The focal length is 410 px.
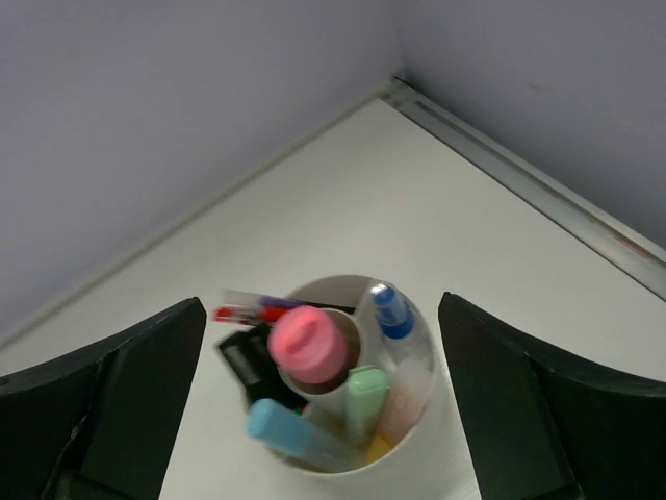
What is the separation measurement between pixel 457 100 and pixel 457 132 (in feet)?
0.191

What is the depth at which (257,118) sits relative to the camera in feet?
1.911

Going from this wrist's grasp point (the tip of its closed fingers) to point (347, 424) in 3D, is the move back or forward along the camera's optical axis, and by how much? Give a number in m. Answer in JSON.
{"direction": "forward", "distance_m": 0.122}

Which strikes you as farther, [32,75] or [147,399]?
[32,75]

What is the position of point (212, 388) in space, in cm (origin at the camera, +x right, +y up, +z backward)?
(-12.7, -14.0, -42.6)

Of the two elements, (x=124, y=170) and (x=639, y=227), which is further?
(x=124, y=170)

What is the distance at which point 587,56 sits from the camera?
340mm

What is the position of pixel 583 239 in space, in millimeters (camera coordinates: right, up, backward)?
(241, 14, -396)

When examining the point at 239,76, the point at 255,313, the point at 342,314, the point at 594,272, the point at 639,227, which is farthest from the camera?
the point at 239,76

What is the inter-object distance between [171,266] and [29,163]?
0.655 feet

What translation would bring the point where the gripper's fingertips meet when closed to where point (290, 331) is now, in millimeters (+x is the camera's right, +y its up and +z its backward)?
(-22, -29, -103)

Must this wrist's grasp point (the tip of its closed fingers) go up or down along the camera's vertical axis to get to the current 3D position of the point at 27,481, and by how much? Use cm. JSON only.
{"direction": "down", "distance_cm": 1.8}

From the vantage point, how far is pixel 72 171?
1.662 feet

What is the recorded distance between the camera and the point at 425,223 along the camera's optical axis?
457mm

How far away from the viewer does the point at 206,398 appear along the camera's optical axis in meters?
0.421

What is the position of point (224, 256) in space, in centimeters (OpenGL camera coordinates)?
(-14.2, -0.5, -52.8)

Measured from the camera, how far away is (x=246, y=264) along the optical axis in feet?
1.669

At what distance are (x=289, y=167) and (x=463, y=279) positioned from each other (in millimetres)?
304

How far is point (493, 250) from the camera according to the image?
0.411 m

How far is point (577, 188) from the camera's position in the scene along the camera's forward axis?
1.467 feet

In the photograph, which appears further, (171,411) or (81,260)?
(81,260)

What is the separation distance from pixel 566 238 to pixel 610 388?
373 millimetres

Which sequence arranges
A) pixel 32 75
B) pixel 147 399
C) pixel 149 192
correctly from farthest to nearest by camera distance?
pixel 149 192
pixel 32 75
pixel 147 399

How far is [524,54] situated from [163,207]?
497 mm

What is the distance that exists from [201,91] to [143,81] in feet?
0.226

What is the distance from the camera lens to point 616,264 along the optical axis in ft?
1.208

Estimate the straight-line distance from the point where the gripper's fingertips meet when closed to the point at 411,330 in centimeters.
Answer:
13.2
